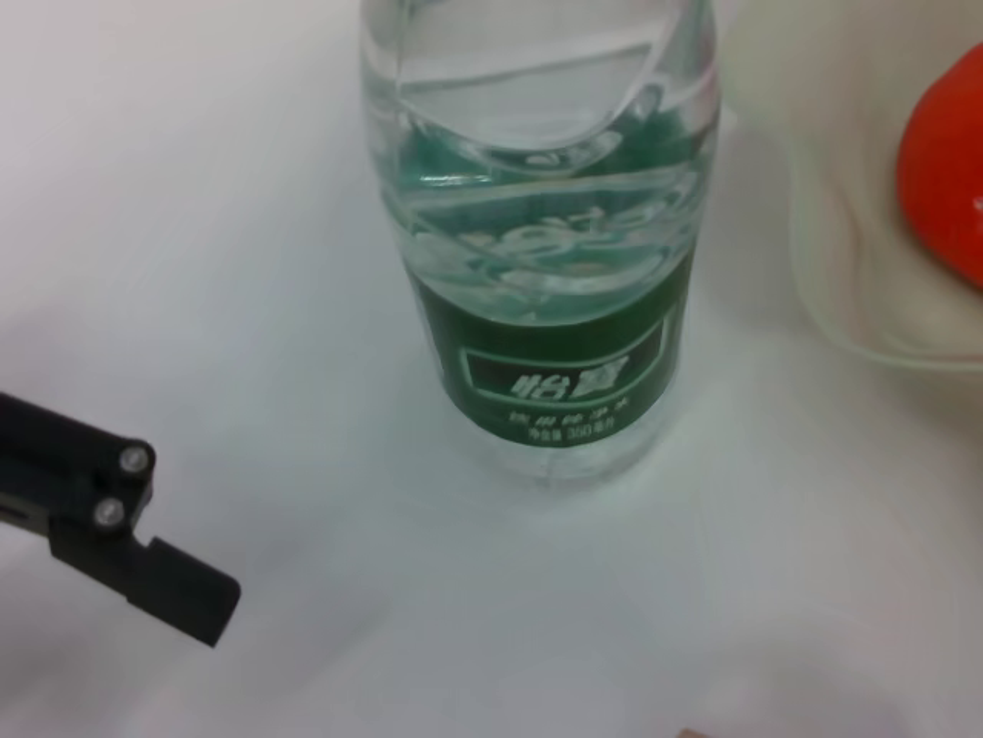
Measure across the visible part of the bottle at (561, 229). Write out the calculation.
Physical size ≈ 5.5 cm
Opposite edges: (392, 229), (699, 229)
Size in the image = 699 − 392 = 307 px
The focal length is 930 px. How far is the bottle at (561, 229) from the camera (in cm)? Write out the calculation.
Depth = focal length × physical size ÷ size in the image = 930 × 5.5 ÷ 307 = 16.7 cm
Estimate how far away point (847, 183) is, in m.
0.259
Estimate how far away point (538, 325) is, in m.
0.165
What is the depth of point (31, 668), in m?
0.227
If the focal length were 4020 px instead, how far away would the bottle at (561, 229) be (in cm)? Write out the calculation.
Depth = focal length × physical size ÷ size in the image = 4020 × 5.5 ÷ 307 = 72.0 cm
